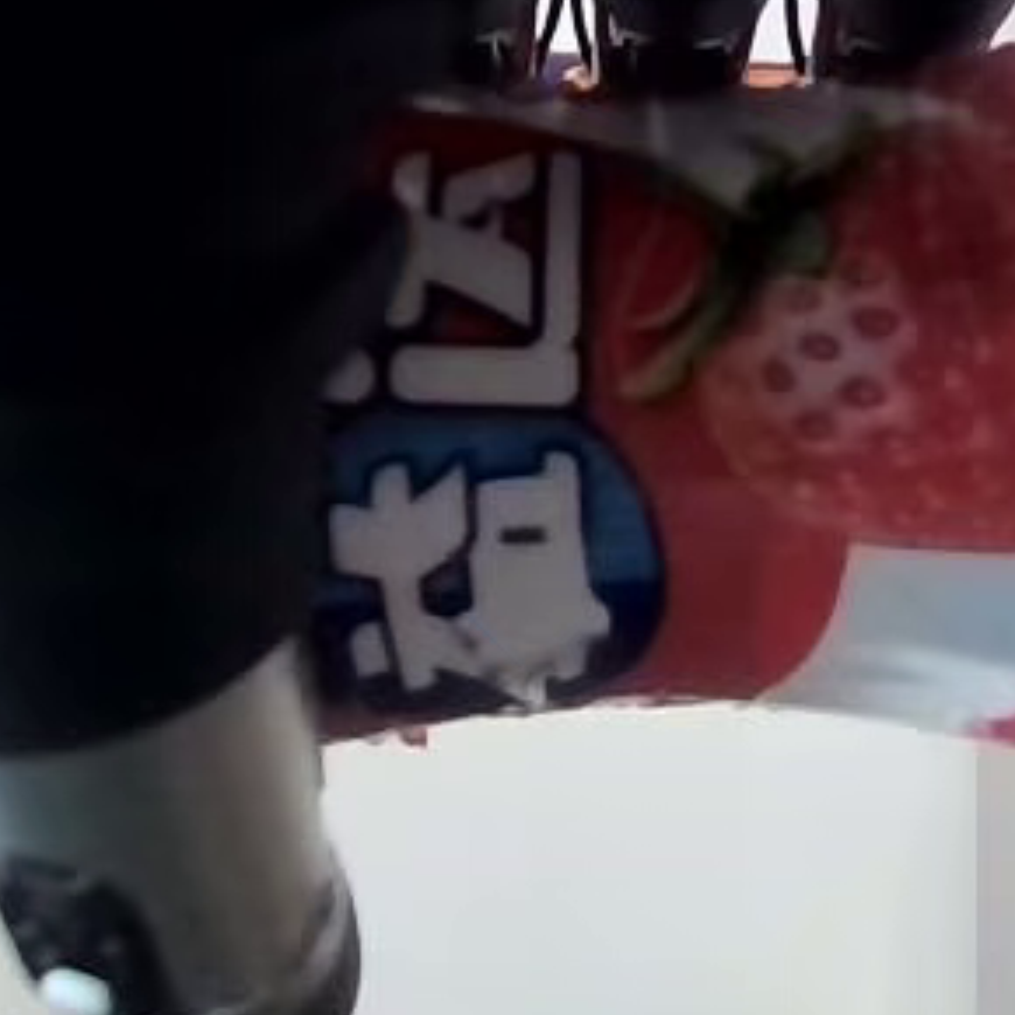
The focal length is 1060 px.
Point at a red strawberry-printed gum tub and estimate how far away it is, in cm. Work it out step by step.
Position in the image: (831, 397)
Opposite edges: (782, 701), (791, 89)
Size in pixels = sqrt((791 - 782)**2 + (701 - 89)**2) = 612 px
Physical size ~ 5.0 cm
Depth = focal length * physical size / size in pixels = 1060 * 5.0 / 612 = 8.7 cm
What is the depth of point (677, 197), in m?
0.084
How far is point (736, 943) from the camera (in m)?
0.541
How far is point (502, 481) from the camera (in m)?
0.082
